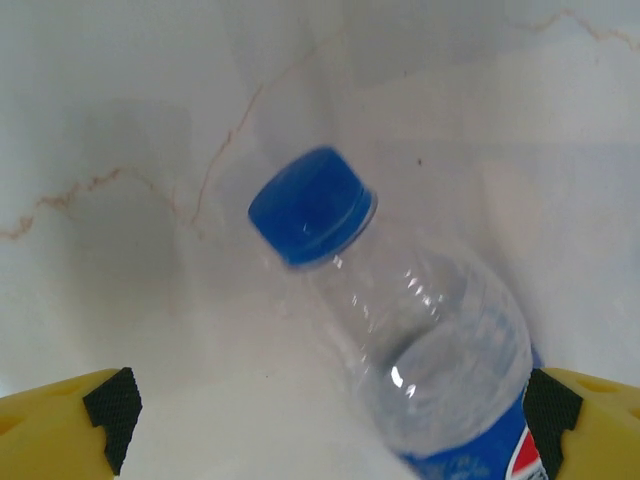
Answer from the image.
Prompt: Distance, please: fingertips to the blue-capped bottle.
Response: About 7.4 cm.

